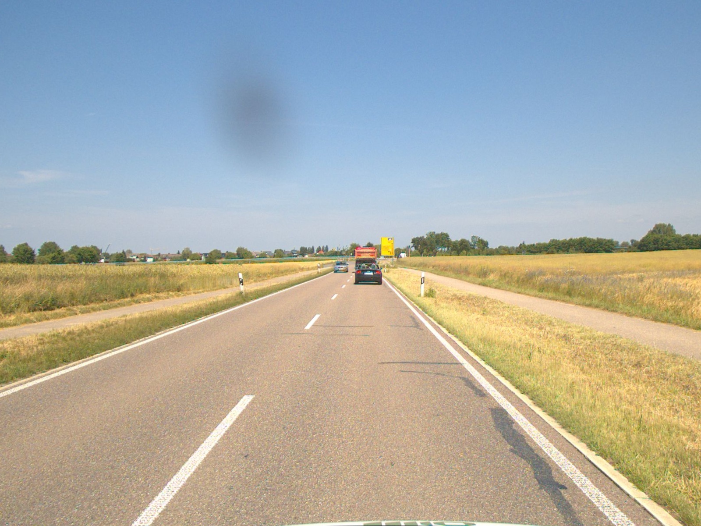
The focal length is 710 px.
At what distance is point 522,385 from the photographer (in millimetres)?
8610

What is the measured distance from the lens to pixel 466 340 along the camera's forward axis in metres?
13.4

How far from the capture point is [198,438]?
20.3 ft

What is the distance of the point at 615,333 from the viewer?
1476 centimetres

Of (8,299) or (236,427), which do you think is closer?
(236,427)

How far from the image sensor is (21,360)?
10.4 metres

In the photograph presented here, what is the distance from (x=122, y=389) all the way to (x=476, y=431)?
4369 mm

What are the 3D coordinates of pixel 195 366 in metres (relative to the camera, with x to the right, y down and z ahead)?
(-2.23, 1.42, 10.29)

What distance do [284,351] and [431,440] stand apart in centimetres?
614

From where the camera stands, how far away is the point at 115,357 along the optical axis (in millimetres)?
11291

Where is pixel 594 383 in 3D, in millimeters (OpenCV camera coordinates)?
(2955, 1397, 8470)

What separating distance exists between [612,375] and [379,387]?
3315mm

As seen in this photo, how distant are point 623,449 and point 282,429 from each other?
9.73ft

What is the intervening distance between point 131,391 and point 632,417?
5.49 meters

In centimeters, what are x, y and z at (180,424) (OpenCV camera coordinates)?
(-157, 143, 666)

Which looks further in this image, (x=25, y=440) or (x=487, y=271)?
(x=487, y=271)

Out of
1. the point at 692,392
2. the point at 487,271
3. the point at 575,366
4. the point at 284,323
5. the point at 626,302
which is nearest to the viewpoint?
the point at 692,392

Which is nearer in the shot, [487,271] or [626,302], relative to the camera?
[626,302]

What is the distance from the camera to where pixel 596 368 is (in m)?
9.87

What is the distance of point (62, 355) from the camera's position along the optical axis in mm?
11122

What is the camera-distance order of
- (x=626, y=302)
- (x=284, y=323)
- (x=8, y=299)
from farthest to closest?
(x=626, y=302), (x=8, y=299), (x=284, y=323)

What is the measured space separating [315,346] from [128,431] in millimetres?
6376

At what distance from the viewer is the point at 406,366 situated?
10415 millimetres
